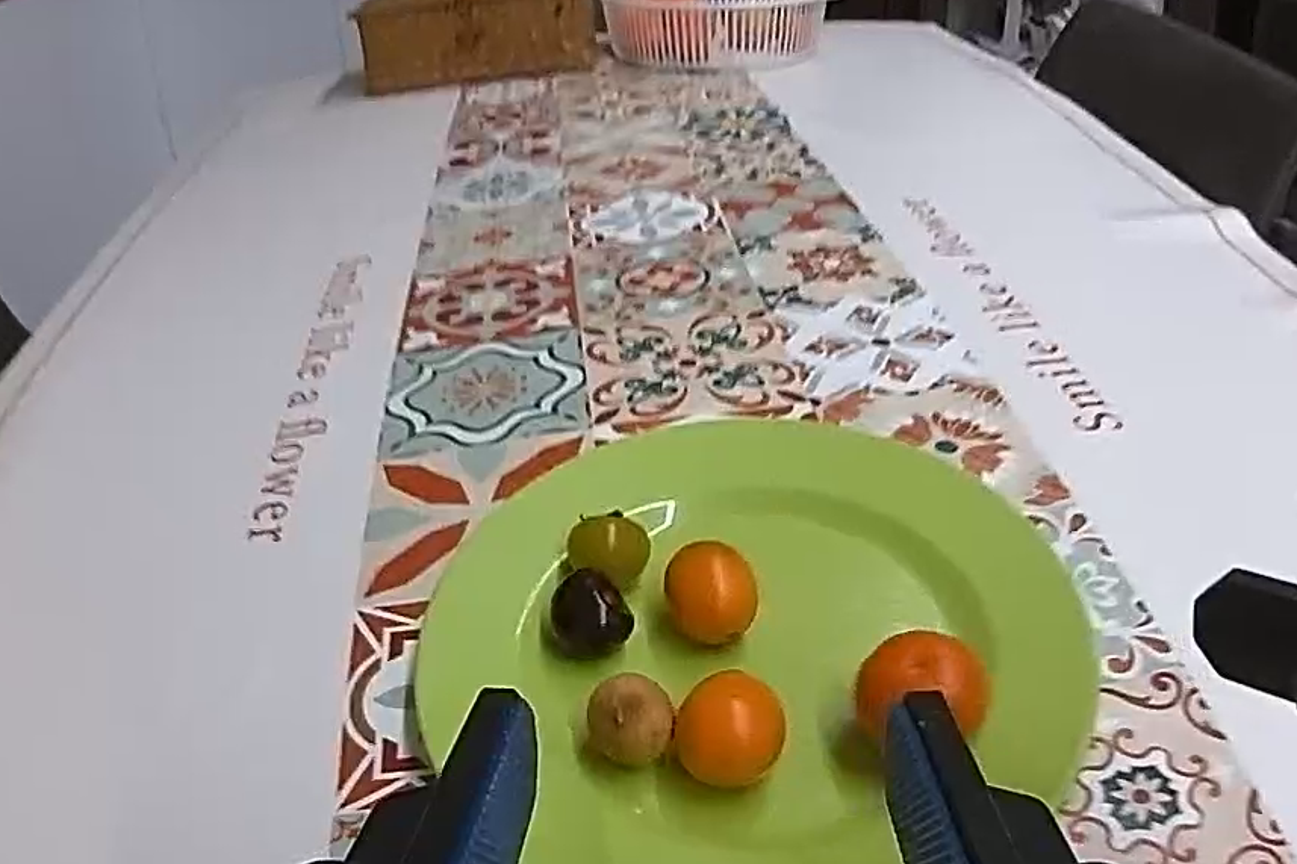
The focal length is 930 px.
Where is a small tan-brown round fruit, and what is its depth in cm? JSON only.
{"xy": [631, 724], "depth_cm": 26.1}
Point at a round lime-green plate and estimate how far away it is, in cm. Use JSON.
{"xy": [813, 478], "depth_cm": 36.3}
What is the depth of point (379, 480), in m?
0.393
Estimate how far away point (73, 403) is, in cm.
46.0
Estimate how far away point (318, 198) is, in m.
0.676
